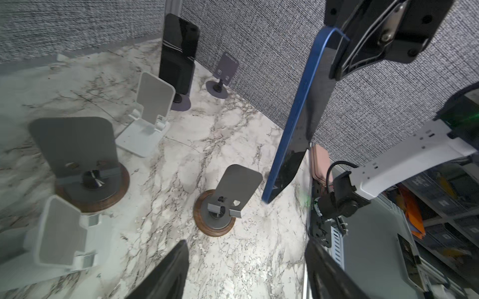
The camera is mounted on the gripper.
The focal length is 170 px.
Measure the gap from the fingertips to the white stand at (140, 137). In centimetres, please. 35.7
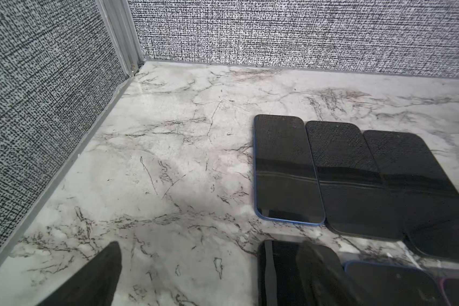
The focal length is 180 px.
Measure the gap from the fingertips to the dark phone at (398, 285). In centimetres, please. 17.7
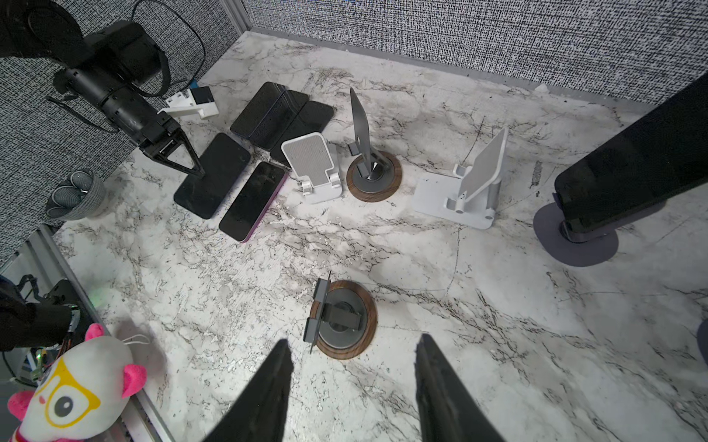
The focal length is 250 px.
Measure the gap from the fingertips to the phone at (256, 195). In centimetres, please. 40.5
